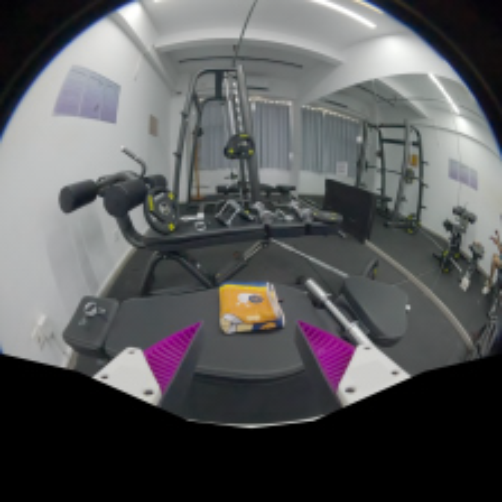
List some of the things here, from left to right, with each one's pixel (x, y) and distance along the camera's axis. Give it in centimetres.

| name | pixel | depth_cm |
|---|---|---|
| black weight plate | [160, 205] | 94.4 |
| gray curtain | [214, 140] | 419.9 |
| black weight bench | [254, 377] | 38.9 |
| gray curtain | [272, 124] | 420.8 |
| gray curtain | [328, 140] | 453.4 |
| wall poster | [341, 166] | 271.6 |

